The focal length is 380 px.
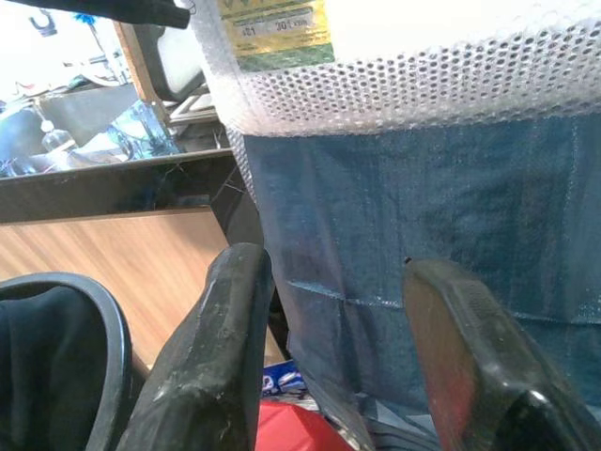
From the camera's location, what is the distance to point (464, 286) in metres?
0.07

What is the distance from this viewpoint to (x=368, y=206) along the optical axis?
35.9cm

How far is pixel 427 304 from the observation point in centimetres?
8.3

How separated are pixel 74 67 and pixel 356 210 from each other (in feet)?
3.23

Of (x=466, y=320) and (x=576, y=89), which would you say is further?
(x=576, y=89)

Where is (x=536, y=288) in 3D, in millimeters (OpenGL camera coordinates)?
(220, -62, -349)

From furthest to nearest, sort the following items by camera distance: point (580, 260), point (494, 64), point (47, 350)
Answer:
point (580, 260) → point (494, 64) → point (47, 350)

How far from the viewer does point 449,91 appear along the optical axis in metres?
0.27

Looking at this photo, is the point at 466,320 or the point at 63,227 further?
the point at 63,227

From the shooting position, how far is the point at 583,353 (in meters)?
0.37

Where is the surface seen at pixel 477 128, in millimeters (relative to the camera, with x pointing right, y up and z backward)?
(136, 75, -289)

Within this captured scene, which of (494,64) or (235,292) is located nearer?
(235,292)

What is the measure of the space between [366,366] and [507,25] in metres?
0.40

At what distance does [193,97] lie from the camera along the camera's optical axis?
1.914 ft

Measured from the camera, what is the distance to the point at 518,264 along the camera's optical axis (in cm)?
34.2

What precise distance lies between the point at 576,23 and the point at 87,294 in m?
0.34

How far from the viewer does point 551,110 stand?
0.878 ft

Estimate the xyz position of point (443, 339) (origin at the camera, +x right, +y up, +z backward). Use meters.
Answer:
(0.028, -0.023, -0.075)

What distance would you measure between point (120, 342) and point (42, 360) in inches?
2.45

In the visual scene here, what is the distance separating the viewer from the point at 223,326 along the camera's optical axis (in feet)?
0.21

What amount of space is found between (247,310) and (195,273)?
2.208 feet

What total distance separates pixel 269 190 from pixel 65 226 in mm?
514

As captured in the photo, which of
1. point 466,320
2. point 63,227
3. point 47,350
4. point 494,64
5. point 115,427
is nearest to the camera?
point 466,320
